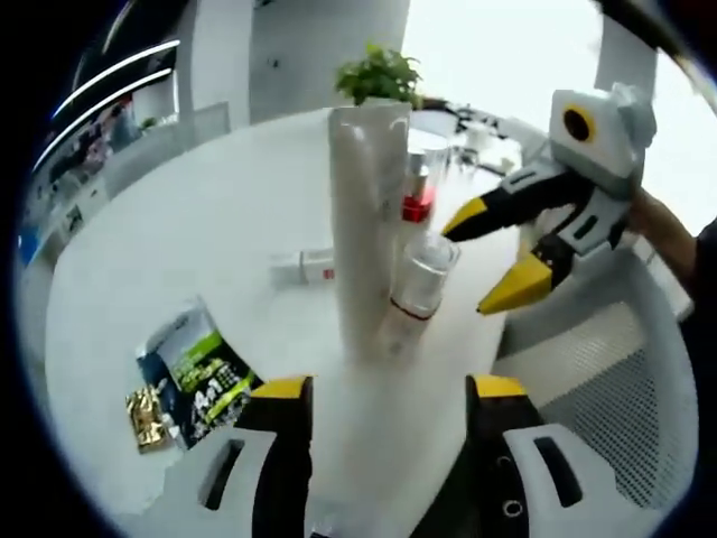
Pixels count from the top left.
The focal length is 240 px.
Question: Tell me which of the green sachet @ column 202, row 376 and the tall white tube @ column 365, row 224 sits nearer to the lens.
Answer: tall white tube

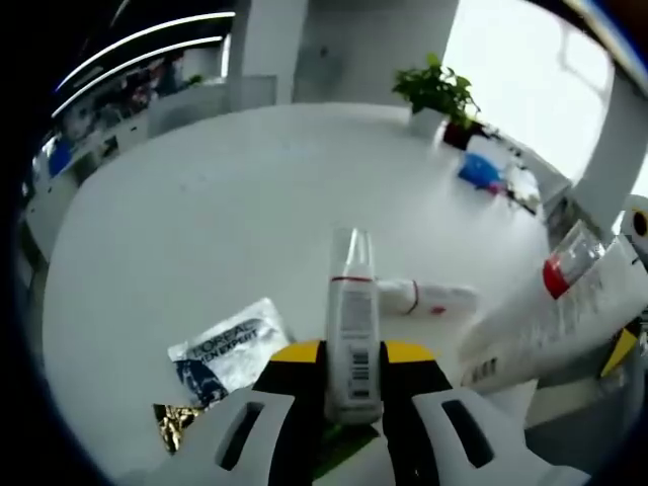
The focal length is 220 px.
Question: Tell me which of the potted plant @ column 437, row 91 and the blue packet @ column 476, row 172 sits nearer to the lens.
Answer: blue packet

